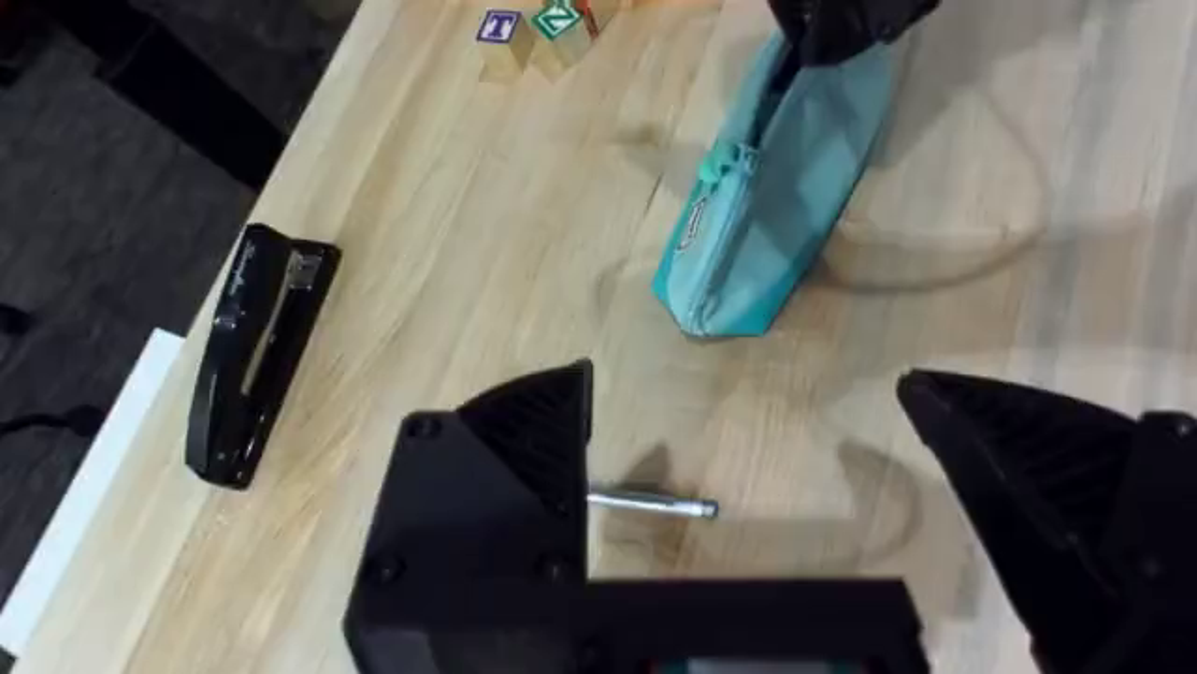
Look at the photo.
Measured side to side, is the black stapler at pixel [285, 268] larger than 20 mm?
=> Yes.
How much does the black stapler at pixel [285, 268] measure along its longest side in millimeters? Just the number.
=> 169
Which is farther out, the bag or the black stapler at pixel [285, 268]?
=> black stapler
